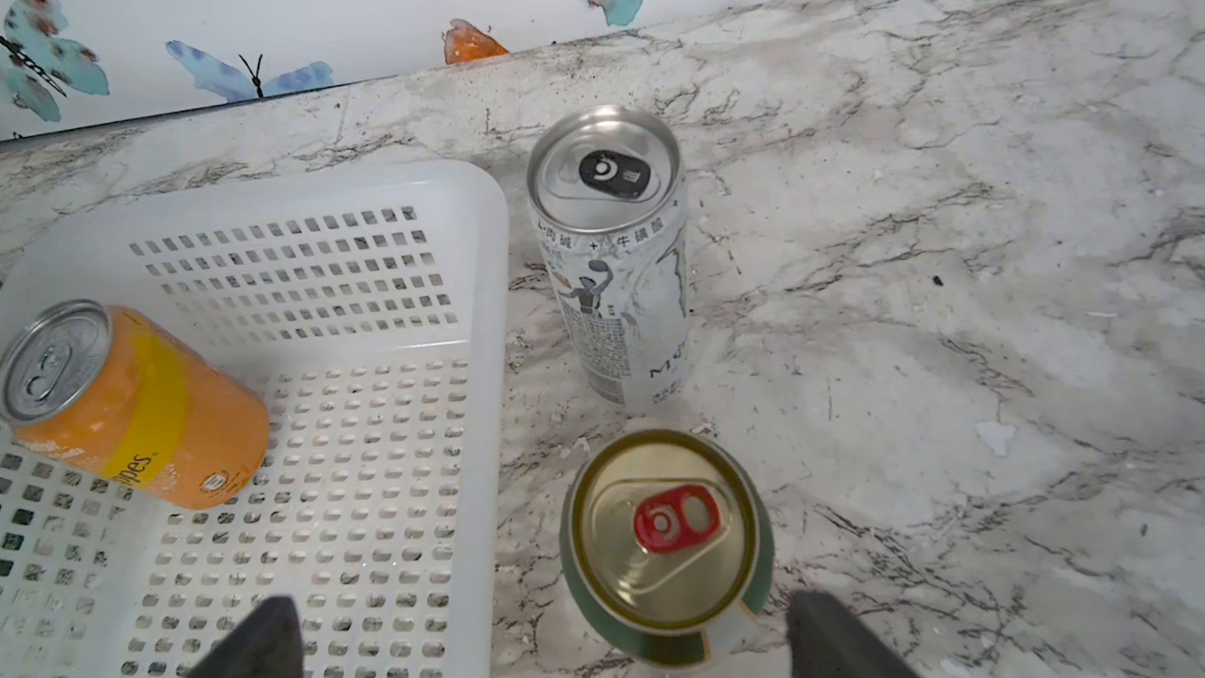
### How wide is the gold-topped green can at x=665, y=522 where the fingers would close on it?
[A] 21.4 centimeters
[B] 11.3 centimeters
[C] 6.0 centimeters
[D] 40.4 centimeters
C

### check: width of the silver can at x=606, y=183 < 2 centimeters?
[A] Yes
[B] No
B

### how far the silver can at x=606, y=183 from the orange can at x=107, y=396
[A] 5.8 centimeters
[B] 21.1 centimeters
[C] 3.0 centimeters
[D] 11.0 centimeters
B

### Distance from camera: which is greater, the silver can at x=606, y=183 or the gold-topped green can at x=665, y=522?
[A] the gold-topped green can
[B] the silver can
B

